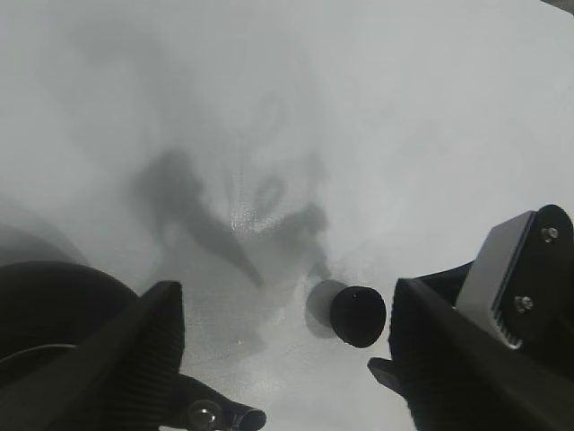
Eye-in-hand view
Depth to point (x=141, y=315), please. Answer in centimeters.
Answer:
9.5
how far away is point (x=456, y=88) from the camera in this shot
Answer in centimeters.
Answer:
46.9
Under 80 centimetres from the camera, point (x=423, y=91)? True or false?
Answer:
true
